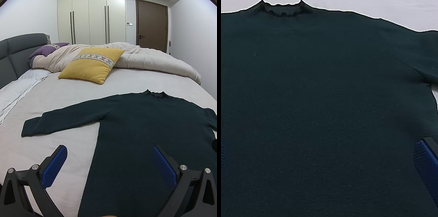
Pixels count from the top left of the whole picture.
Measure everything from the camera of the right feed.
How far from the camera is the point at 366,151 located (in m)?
0.287

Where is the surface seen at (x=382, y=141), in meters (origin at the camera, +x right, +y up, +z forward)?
(0.070, -0.044, 0.297)

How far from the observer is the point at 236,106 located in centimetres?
31.4

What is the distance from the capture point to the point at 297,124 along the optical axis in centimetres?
30.6

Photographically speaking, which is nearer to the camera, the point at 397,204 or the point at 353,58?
the point at 397,204

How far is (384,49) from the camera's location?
415 millimetres

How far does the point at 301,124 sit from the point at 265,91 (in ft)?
0.263

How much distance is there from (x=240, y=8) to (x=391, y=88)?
424 millimetres

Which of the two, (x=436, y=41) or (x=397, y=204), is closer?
(x=397, y=204)

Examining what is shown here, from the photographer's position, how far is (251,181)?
0.250m

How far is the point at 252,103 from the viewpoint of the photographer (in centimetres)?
32.0

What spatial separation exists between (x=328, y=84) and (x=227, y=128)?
0.535 feet

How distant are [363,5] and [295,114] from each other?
0.383 m

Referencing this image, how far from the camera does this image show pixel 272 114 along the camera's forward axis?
31.2 cm

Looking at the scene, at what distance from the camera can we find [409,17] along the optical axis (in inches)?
20.40

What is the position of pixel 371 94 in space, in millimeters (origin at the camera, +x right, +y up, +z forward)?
(64, 20, 345)

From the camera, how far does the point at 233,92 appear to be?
0.329 meters

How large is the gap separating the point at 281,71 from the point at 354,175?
7.86 inches

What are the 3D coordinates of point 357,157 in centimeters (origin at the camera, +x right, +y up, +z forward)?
(3.5, -6.2, 28.1)

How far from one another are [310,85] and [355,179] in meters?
0.158
